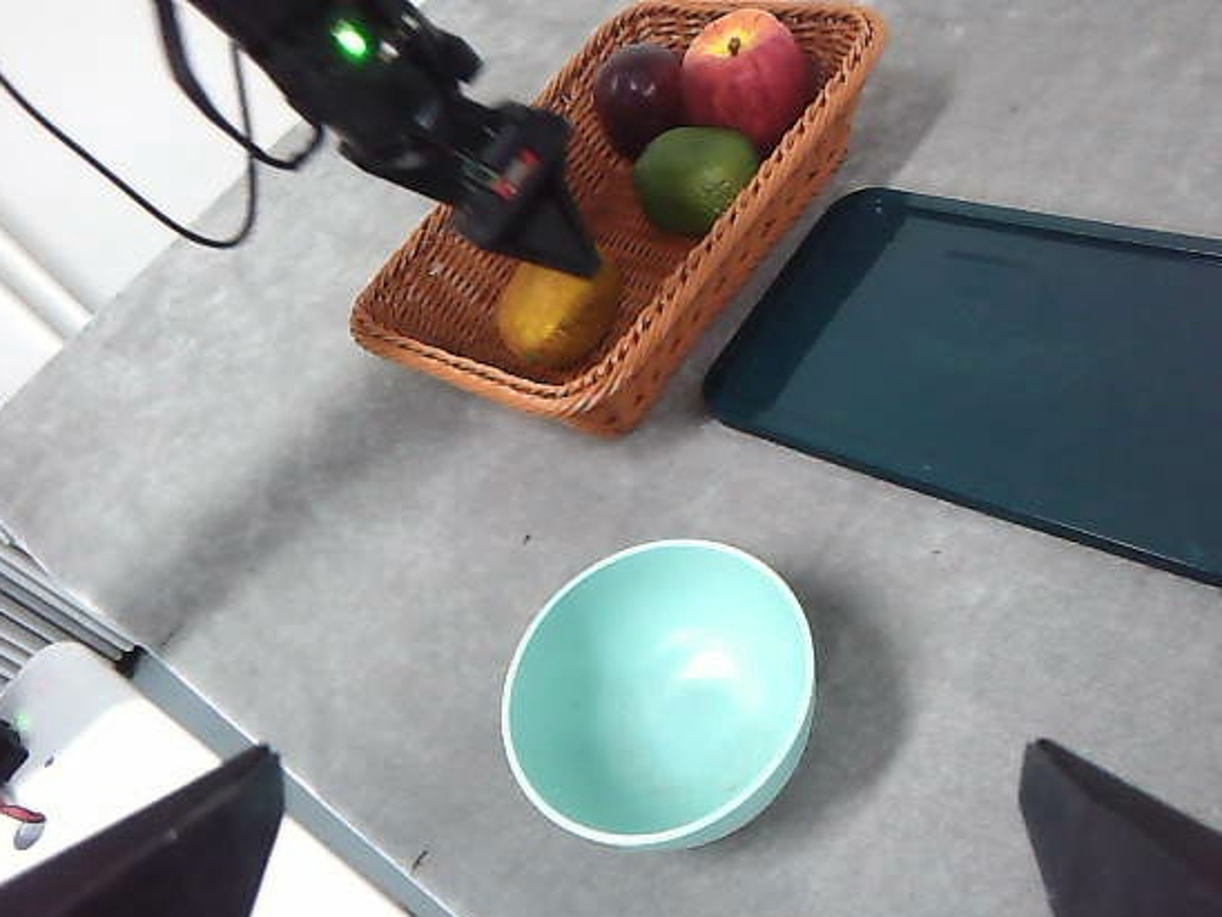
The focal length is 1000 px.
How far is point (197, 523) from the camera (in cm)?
58.9
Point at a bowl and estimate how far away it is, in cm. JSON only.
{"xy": [661, 695], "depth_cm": 41.6}
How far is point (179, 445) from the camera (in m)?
0.638
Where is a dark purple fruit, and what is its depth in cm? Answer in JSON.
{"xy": [638, 94], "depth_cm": 55.9}
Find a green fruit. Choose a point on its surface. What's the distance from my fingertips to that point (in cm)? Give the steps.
Where the fingertips would meet: at (659, 774), depth: about 12.3 cm
Green fruit: at (699, 177), depth: about 51.3 cm
Ahead = object depth - fingertip depth = 51.3 - 12.3 = 39.0 cm
Right of the fingertips: about 2.3 cm
Down from the fingertips: about -21.1 cm
Total distance = sqrt(ahead^2 + right^2 + down^2) = sqrt(39.0^2 + 2.3^2 + (-21.1)^2) = 44.4 cm
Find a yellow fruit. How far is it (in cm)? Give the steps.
Location: (556, 313)
Edge pixels: (493, 323), (615, 308)
Size in pixels = sqrt((615 - 493)^2 + (323 - 308)^2) = 123 px
Physical size: about 6.4 cm
Distance from the camera = focal length * physical size / size in pixels = 1000 * 6.4 / 123 = 52.0 cm
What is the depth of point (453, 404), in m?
0.570
